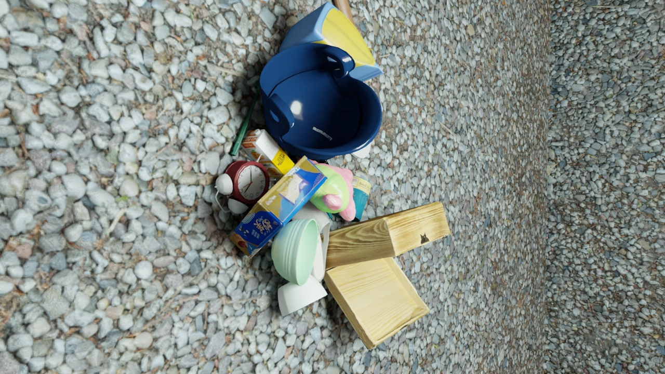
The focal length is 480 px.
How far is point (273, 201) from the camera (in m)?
0.951
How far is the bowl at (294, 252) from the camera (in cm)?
105.3
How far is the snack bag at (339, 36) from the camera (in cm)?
112.7
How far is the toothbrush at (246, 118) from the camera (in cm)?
104.3
